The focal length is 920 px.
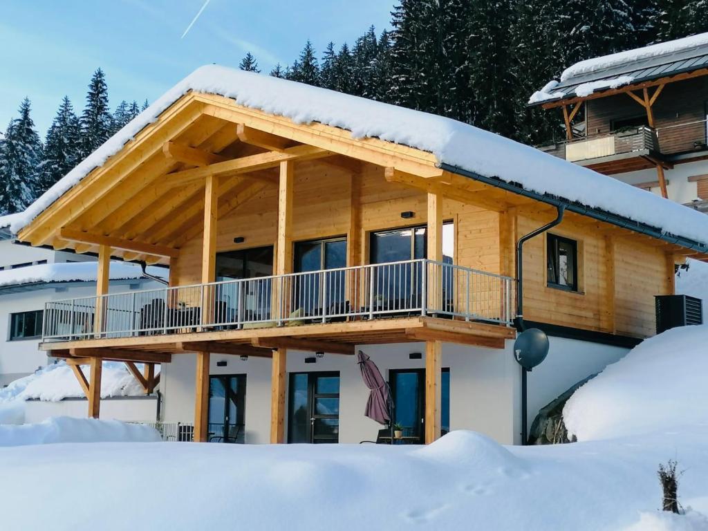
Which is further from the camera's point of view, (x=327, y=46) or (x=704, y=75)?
(x=327, y=46)

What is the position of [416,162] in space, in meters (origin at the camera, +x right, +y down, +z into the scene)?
(0.87, -1.44, 12.88)

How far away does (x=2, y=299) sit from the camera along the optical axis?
36.7 metres

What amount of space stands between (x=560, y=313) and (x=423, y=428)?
3.09 m

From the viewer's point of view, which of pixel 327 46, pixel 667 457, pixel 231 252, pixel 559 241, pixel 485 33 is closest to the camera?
pixel 667 457

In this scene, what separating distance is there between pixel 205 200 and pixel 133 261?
4450 millimetres

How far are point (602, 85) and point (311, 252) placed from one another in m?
19.5

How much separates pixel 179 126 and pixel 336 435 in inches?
246

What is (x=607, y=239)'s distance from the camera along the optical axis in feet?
56.5

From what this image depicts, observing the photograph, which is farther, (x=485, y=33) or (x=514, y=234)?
(x=485, y=33)

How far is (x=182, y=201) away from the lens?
19016mm

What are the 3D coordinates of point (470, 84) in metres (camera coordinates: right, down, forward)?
(5.96, -9.25, 47.22)

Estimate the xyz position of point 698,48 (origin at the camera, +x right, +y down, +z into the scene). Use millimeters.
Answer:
(12353, -7794, 33094)

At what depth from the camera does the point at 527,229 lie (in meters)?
15.3

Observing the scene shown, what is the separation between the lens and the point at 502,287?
14.6 m

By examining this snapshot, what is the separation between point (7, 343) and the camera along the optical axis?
1416 inches

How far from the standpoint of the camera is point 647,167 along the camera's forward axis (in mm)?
33250

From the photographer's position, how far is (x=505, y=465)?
773 cm

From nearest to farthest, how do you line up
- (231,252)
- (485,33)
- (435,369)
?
(435,369) → (231,252) → (485,33)

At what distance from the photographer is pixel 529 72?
45.2 metres

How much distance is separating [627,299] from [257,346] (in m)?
7.12

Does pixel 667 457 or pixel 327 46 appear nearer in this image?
pixel 667 457

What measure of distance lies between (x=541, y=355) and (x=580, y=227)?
3.59 m
